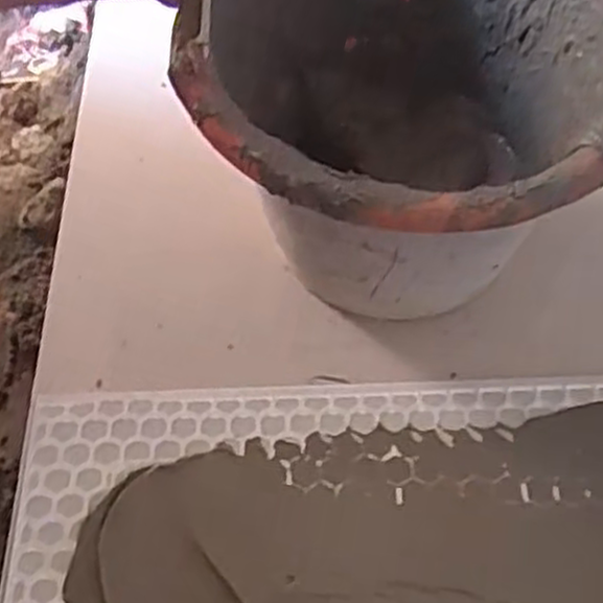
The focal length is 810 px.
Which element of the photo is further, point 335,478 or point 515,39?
point 515,39

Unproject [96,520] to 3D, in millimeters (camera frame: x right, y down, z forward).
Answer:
(-125, 134, 496)

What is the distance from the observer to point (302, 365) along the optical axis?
1.848 feet

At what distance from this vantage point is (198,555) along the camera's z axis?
47.9 centimetres

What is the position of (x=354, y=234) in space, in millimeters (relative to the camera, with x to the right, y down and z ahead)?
(30, -38, 463)

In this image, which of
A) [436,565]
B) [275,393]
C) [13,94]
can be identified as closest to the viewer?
[436,565]

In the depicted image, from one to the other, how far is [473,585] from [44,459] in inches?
10.87

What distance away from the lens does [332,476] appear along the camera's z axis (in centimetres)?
51.0

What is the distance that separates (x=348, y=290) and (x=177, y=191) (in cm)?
16.3

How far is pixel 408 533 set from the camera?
49.2 cm

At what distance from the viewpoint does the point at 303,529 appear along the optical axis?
491mm

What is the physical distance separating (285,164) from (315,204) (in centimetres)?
2.5

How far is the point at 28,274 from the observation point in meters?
0.67

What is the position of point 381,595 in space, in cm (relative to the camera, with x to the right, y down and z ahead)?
(4.7, 17.0, 46.9)

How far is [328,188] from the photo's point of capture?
40.7 centimetres

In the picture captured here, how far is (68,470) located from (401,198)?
0.28 m

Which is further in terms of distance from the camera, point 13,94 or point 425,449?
point 13,94

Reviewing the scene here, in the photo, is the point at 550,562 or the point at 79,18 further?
the point at 79,18

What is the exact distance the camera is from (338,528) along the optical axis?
0.49 meters

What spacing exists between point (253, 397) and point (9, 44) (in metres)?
0.48

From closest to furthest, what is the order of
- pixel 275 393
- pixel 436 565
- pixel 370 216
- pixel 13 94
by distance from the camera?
pixel 370 216 → pixel 436 565 → pixel 275 393 → pixel 13 94

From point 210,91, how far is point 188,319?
0.627 ft

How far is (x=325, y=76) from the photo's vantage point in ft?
2.02
